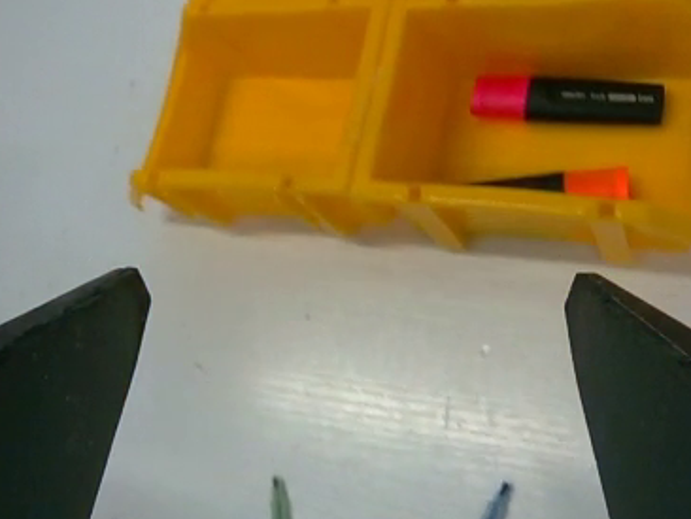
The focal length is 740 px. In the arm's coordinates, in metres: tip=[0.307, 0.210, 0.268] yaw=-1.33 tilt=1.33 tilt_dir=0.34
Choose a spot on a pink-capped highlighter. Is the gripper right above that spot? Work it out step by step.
Pink-capped highlighter: pixel (573, 99)
Spot straight below the gripper: (572, 436)
Error right in the image: about 0.022 m
Error up in the image: about 0.173 m
Image right, in the arm's axes = (cos(yaw), sin(yaw)) = (cos(-1.33), sin(-1.33)) = (0.238, -0.971)
Image up, in the arm's axes = (-sin(yaw), cos(yaw)) = (0.971, 0.238)
Move = error right * image right + error up * image up = 0.022 * (0.238, -0.971) + 0.173 * (0.971, 0.238) = (0.173, 0.020) m
Goal = tip + move = (0.307, 0.210) + (0.173, 0.020) = (0.480, 0.230) m
Length of the move = sqrt(0.173^2 + 0.020^2) = 0.174 m
Lined up (within 0.02 m)? 0.174 >= 0.02, so no
